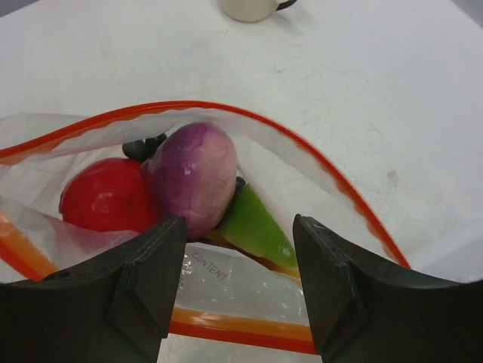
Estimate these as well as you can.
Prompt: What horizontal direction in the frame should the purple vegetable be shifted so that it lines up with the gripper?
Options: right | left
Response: right

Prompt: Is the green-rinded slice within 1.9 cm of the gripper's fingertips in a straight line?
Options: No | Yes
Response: No

